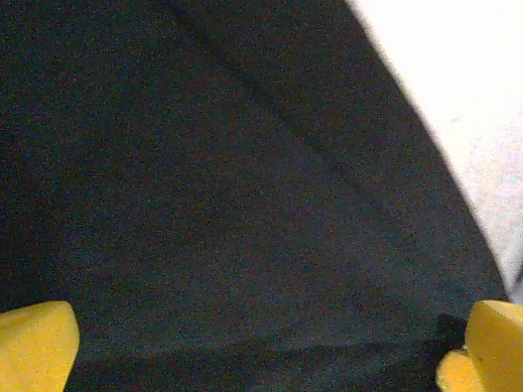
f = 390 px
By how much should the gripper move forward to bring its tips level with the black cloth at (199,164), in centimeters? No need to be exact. Roughly 4 centimeters ahead of the tips.
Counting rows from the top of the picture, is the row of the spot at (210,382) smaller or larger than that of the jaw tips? The row number is larger for the spot at (210,382).
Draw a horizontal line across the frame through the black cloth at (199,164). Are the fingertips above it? No.
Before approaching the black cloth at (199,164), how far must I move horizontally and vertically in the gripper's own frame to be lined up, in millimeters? The in-plane displacement from the gripper axis to the black cloth at (199,164) amounts to 22 millimeters to the left and 23 millimeters up.
